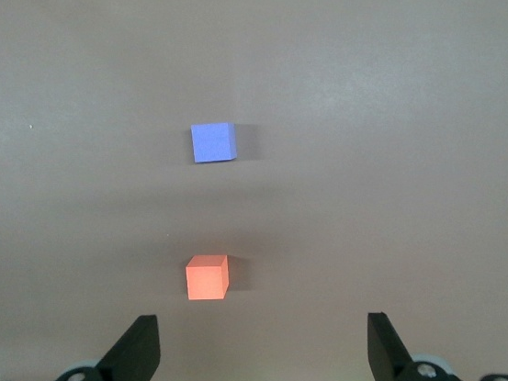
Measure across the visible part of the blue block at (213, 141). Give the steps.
Actual size: about 5.9 cm
Opposite edges: (212, 124), (215, 161)
Size in the image = sqrt((215 - 212)^2 + (161 - 124)^2) = 37 px
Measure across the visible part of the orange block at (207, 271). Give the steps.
Actual size: about 7.6 cm
Opposite edges: (207, 255), (207, 298)
Size in the image = 298 - 255 = 43 px
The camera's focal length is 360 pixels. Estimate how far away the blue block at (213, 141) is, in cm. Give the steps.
Distance = focal length * actual size / size in the image = 360 * 5.9 / 37 = 57.4 cm
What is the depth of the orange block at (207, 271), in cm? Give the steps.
Distance = focal length * actual size / size in the image = 360 * 7.6 / 43 = 63.6 cm
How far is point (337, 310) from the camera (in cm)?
67.7
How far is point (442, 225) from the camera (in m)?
0.64
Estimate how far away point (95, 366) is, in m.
0.11
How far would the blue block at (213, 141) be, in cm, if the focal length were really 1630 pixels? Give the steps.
Distance = focal length * actual size / size in the image = 1630 * 5.9 / 37 = 259.9 cm
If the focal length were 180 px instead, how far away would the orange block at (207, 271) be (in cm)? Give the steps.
Distance = focal length * actual size / size in the image = 180 * 7.6 / 43 = 31.8 cm
